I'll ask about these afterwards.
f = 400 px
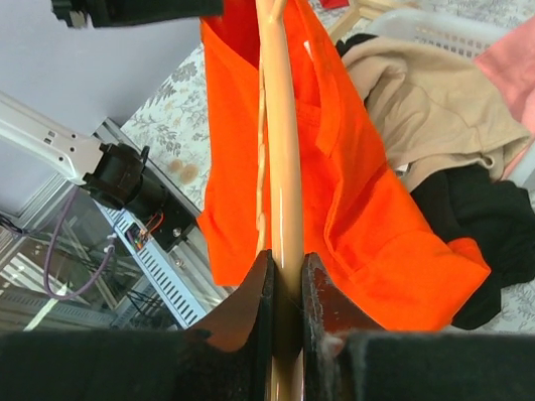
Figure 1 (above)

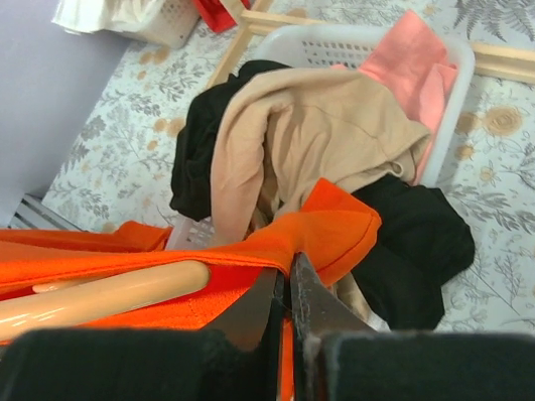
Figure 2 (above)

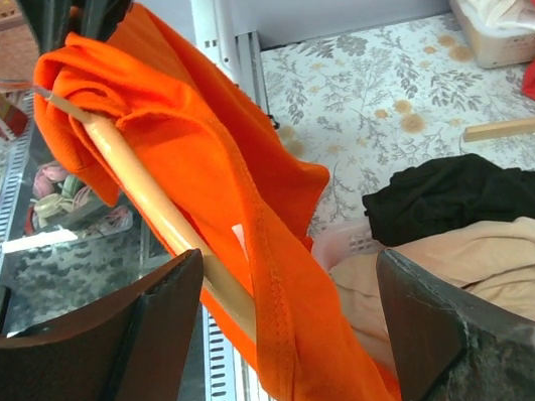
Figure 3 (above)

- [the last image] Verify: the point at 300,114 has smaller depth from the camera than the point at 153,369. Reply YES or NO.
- NO
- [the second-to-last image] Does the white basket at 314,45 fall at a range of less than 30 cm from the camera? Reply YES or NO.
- NO
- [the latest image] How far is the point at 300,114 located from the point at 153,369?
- roughly 63.2 cm
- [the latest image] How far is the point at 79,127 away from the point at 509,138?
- roughly 62.3 cm
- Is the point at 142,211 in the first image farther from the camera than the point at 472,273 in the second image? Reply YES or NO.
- YES
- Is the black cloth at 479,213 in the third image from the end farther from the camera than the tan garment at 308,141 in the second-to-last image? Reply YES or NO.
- NO
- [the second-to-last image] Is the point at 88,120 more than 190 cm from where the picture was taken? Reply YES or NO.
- NO
